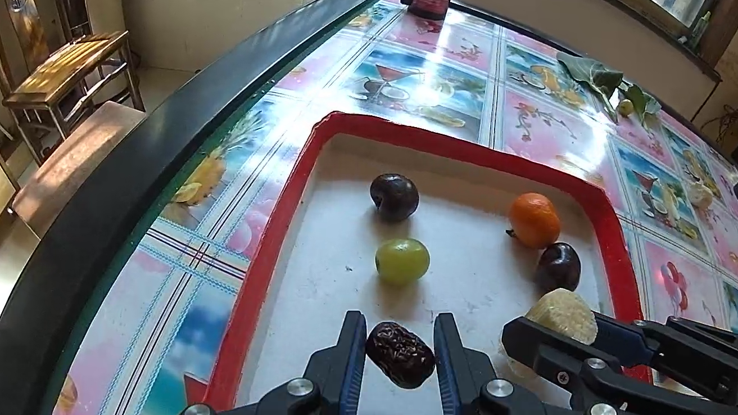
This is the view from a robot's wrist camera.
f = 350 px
Starting at the small fruit at (533,216) in the picture, which horizontal direction leads toward the green grape at (402,259), left or right? Answer: left
The small fruit at (533,216) would end up on which side, left or right, if the picture were turned through 180°? Answer: left
